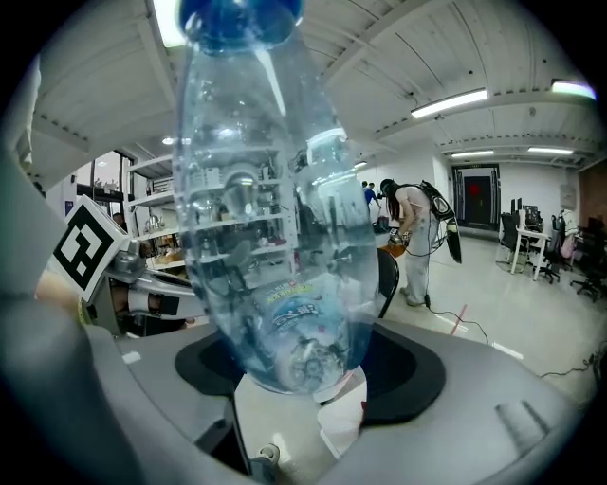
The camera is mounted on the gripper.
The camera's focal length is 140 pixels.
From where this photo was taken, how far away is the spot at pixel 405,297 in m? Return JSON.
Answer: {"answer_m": 1.40}
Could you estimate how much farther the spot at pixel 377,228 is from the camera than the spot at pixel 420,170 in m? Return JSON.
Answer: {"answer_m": 1.25}
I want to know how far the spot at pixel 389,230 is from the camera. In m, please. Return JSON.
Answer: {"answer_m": 4.02}
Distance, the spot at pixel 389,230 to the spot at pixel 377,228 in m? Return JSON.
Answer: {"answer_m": 0.36}
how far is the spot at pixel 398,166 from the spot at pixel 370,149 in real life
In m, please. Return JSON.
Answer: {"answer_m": 1.03}
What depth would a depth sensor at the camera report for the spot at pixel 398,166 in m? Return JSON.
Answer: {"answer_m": 3.46}
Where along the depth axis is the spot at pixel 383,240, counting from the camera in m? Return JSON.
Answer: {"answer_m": 3.56}
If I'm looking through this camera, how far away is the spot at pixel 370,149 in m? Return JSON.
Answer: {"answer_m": 3.72}
